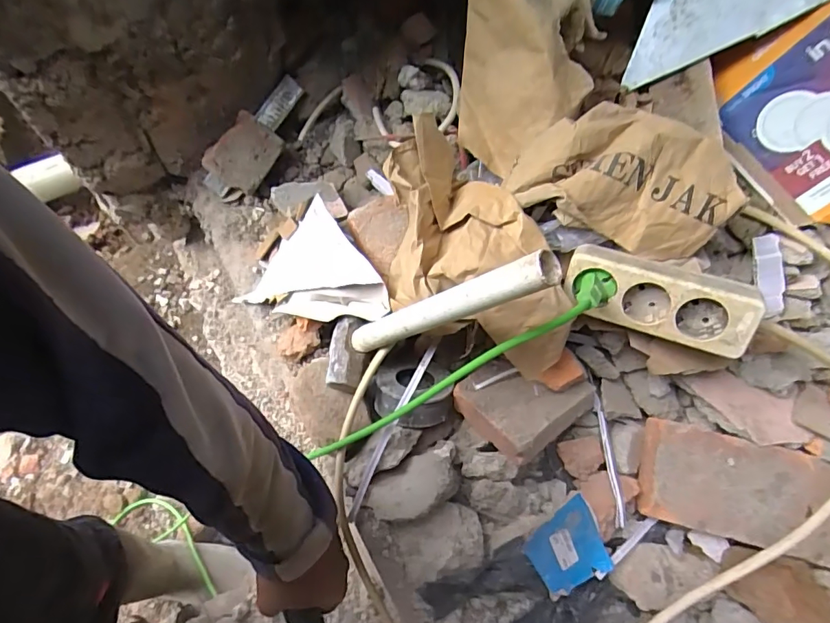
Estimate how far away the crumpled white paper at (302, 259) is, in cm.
55.5
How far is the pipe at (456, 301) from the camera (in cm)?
41.6
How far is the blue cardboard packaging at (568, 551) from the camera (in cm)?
47.4
